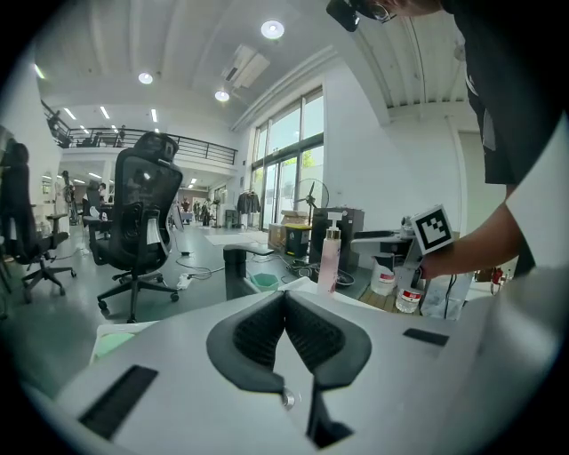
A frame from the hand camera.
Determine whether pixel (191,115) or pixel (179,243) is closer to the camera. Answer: Pixel (179,243)
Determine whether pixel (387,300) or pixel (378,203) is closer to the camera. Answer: Pixel (387,300)
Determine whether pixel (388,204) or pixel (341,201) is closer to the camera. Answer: Pixel (388,204)
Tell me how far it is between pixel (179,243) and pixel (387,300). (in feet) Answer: 12.1 feet
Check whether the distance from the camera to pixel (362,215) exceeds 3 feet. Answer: Yes
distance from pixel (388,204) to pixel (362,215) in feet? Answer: 2.0 feet
